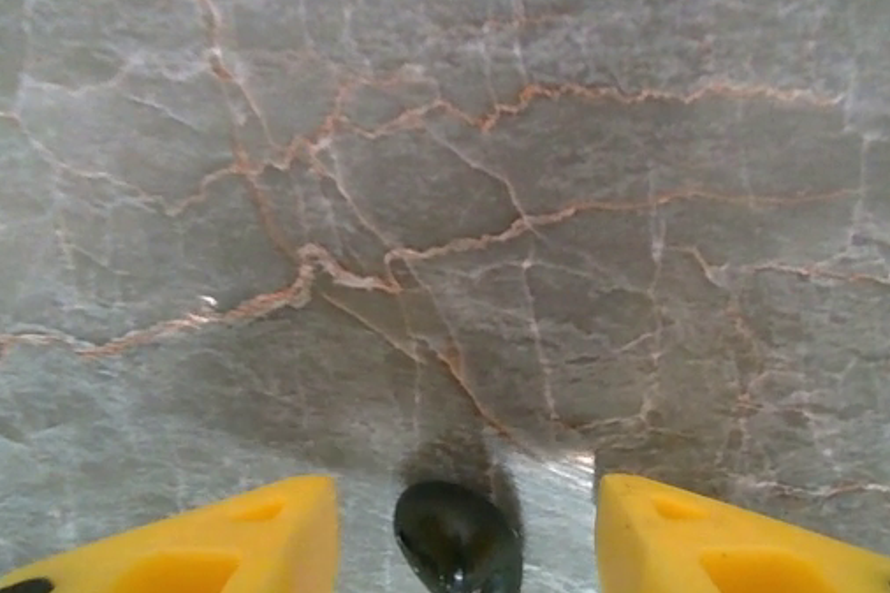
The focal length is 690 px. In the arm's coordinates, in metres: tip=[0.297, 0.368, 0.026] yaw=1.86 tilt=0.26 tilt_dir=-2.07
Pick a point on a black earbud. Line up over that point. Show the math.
Black earbud: pixel (459, 542)
Going straight down, the gripper lands at: (469, 496)
Gap right in the image ~ 0.000 m
Gap up in the image ~ -0.005 m
Image right, in the arm's axes = (cos(yaw), sin(yaw)) = (cos(1.86), sin(1.86)) = (-0.285, 0.958)
Image up, in the arm's axes = (-sin(yaw), cos(yaw)) = (-0.958, -0.285)
Move = gap right * image right + gap up * image up = 0.000 * (-0.285, 0.958) + (-0.005) * (-0.958, -0.285) = (0.005, 0.001) m
Target = tip + move = (0.297, 0.368) + (0.005, 0.001) = (0.302, 0.369) m
Length of the move = sqrt(0.005**2 + 0.001**2) = 0.005 m
Lined up to begin with (within 0.02 m)? 0.005 < 0.02, so yes
